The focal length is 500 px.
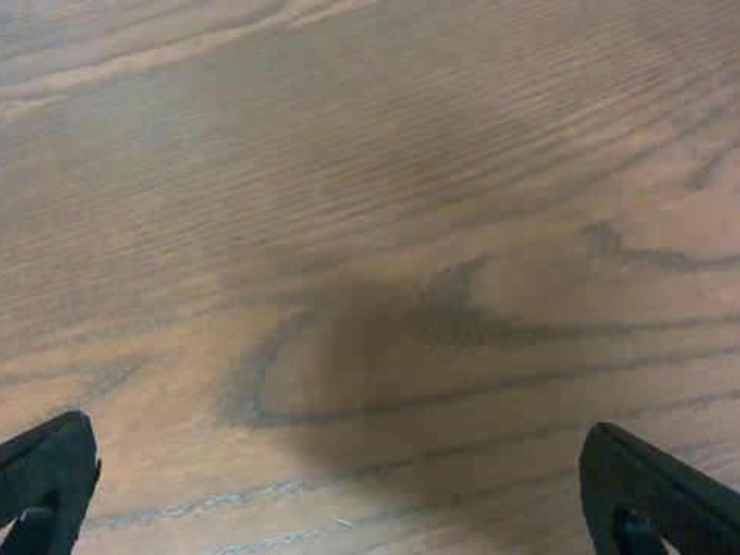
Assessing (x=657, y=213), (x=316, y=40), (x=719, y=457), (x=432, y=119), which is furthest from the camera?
(x=316, y=40)

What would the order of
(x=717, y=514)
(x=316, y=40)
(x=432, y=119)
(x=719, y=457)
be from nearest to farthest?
(x=717, y=514) → (x=719, y=457) → (x=432, y=119) → (x=316, y=40)

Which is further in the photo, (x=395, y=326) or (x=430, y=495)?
(x=395, y=326)

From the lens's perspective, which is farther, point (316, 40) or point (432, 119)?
point (316, 40)

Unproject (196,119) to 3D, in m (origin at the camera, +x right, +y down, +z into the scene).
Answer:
(-0.096, -0.087, 0.269)

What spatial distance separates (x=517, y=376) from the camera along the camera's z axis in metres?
0.203

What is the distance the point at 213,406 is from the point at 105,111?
187 millimetres

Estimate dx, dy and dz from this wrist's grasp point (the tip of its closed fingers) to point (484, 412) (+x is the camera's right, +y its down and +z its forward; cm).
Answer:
(5.1, 1.8, 10.4)

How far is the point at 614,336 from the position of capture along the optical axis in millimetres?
207

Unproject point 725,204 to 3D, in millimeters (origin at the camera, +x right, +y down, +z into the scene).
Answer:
(154, -32, 227)

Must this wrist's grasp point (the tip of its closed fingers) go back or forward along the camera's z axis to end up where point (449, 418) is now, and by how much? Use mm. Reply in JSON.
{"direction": "forward", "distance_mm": 103}

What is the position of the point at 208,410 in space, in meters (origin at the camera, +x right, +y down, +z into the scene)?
(-0.067, 0.056, 0.205)

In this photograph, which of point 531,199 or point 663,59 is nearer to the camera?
point 531,199

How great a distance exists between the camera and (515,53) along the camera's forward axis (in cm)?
27.0

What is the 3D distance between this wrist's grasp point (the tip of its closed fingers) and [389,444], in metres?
0.106

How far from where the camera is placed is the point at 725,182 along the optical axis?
0.758 ft

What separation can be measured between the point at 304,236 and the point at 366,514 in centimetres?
12.1

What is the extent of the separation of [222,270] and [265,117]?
0.091 meters

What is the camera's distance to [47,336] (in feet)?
0.729

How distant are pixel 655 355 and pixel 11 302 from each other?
28.8cm

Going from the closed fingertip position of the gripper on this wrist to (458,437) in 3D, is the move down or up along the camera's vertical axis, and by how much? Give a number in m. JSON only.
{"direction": "down", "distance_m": 0.027}

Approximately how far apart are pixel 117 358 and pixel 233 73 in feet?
0.559

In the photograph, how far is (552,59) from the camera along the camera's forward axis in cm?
26.7

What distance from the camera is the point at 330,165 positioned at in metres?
0.250

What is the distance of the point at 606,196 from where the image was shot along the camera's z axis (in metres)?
0.232

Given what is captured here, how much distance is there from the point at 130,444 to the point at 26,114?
213 mm

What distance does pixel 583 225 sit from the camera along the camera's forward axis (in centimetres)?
22.7
